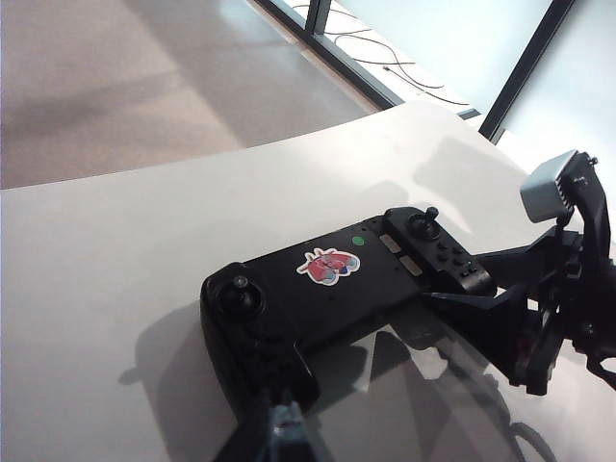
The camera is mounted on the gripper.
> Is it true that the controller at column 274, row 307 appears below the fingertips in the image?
No.
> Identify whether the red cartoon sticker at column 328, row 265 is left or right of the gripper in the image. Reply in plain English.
To grasp the red cartoon sticker at column 328, row 265, the jaws have to slide right.
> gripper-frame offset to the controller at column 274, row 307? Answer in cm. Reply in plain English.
In the gripper's own frame, the offset from the fingertips to the controller at column 274, row 307 is 1.9 centimetres left, 10.1 centimetres down and 16.0 centimetres forward.
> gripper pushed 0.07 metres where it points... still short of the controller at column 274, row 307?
yes
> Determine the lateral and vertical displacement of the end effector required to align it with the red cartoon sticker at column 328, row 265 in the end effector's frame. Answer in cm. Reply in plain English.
The sideways and vertical offset from the gripper's axis to the red cartoon sticker at column 328, row 265 is 1.6 centimetres right and 10.4 centimetres down.
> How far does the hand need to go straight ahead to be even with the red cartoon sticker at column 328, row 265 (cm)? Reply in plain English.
The forward offset of the red cartoon sticker at column 328, row 265 from the gripper's fingertips along the tool axis is 21.4 centimetres.
